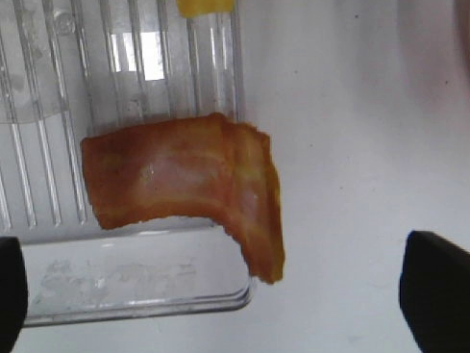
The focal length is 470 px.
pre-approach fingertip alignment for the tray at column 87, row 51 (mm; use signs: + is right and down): (-49, -39)
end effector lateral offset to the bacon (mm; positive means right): -2
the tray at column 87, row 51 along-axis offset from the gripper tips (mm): 92
